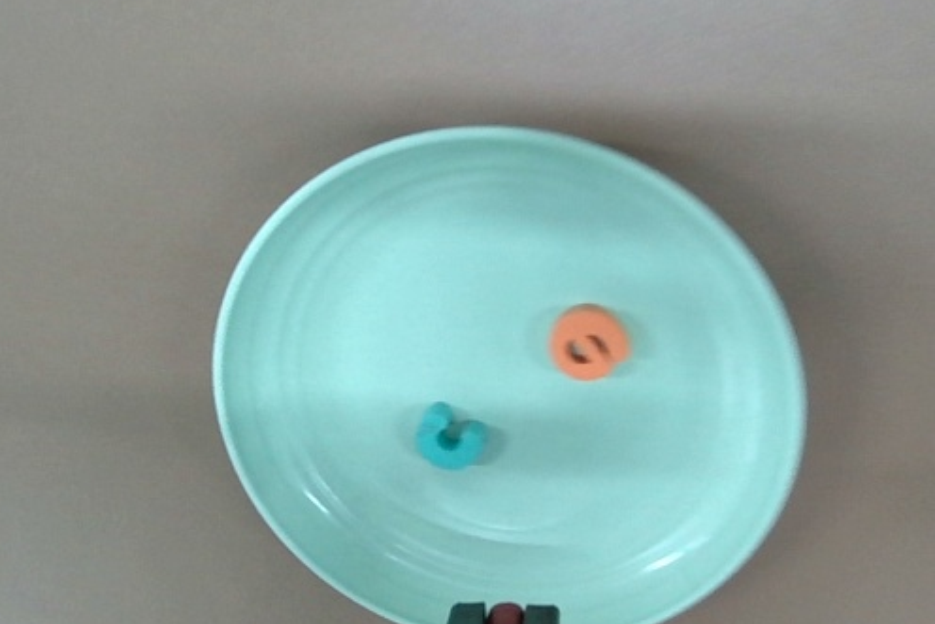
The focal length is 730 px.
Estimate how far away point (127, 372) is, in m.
0.28
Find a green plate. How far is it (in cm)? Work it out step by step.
Pixel: (406, 285)
Opposite edges: (215, 356), (803, 411)
Span in the image = sqrt((803 - 215)^2 + (411 - 356)^2) = 591 px
Real span ≈ 19.3 cm
Distance = focal length * real span / span in the image = 730 * 19.3 / 591 = 23.8 cm
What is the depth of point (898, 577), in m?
0.29
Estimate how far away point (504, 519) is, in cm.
28.5
